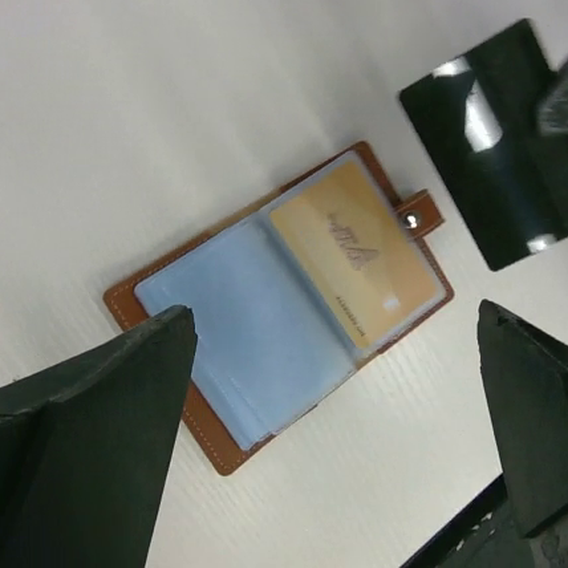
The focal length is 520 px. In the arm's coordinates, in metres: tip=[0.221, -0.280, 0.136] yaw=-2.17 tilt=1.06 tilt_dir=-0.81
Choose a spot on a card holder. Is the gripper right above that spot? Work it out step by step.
Card holder: at (295, 303)
Going straight down, the gripper lands at: (257, 322)
Offset right in the picture ~ 0.019 m
Offset up in the picture ~ 0.009 m
Picture right, in the arm's axes = (cos(yaw), sin(yaw)) = (cos(-2.17), sin(-2.17)) = (-0.564, -0.826)
Picture up, in the arm's axes = (-sin(yaw), cos(yaw)) = (0.826, -0.564)
Move = offset right * picture right + offset up * picture up = 0.019 * (-0.564, -0.826) + 0.009 * (0.826, -0.564) = (-0.003, -0.021) m
Goal = tip + move = (0.221, -0.280) + (-0.003, -0.021) = (0.218, -0.301) m
Distance to move = sqrt((-0.003)**2 + (-0.021)**2) = 0.021 m
Lined up (within 0.02 m)? 0.021 >= 0.02, so no
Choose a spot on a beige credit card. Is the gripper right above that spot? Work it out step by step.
Beige credit card: at (340, 228)
Going straight down, the gripper lands at: (257, 322)
Offset right in the picture ~ 0.041 m
Offset up in the picture ~ 0.048 m
Picture right, in the arm's axes = (cos(yaw), sin(yaw)) = (cos(-2.17), sin(-2.17)) = (-0.564, -0.826)
Picture up, in the arm's axes = (-sin(yaw), cos(yaw)) = (0.826, -0.564)
Move = offset right * picture right + offset up * picture up = 0.041 * (-0.564, -0.826) + 0.048 * (0.826, -0.564) = (0.017, -0.061) m
Goal = tip + move = (0.221, -0.280) + (0.017, -0.061) = (0.238, -0.341) m
Distance to move = sqrt(0.017**2 + (-0.061)**2) = 0.063 m
Lined up (within 0.02 m)? 0.063 >= 0.02, so no
